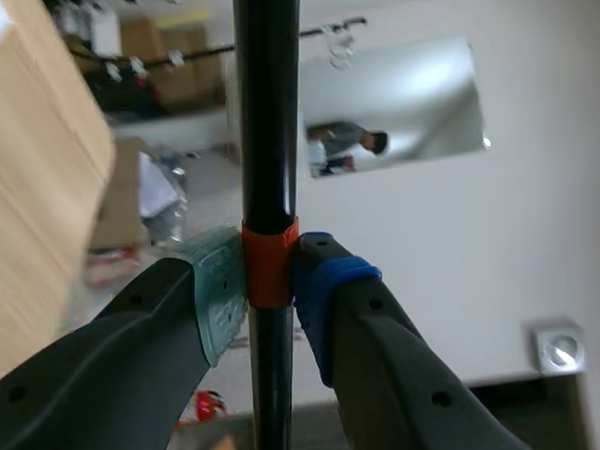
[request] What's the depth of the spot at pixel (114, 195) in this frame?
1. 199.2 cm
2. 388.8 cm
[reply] 1. 199.2 cm
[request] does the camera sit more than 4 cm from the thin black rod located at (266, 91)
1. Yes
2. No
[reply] 1. Yes
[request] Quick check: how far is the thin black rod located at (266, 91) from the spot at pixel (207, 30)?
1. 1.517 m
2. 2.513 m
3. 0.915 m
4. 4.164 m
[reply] 2. 2.513 m
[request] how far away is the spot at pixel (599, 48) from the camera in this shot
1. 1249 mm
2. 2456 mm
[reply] 2. 2456 mm
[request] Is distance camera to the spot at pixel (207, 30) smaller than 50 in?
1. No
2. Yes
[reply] 1. No
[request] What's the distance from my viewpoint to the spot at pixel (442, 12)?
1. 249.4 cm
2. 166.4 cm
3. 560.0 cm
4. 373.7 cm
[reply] 1. 249.4 cm
